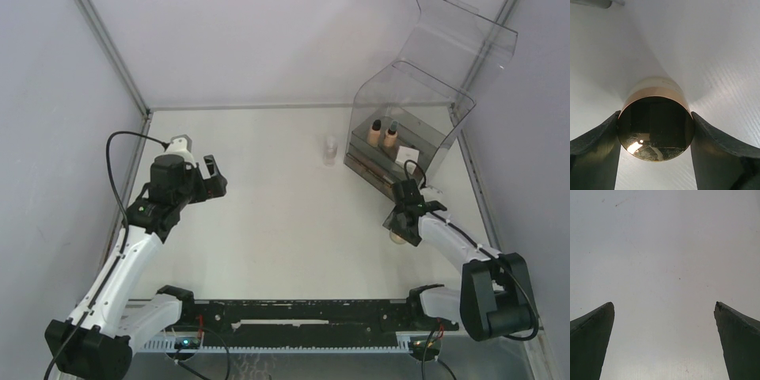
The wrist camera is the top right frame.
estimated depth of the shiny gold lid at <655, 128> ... 11.9 centimeters
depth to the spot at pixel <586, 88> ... 15.5 centimeters
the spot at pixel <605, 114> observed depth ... 16.6 centimeters
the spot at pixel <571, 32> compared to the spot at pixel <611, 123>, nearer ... the spot at pixel <611, 123>
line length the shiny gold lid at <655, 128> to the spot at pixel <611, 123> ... 3.0 centimeters
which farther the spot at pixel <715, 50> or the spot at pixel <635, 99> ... the spot at pixel <715, 50>
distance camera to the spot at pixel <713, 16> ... 13.4 centimeters
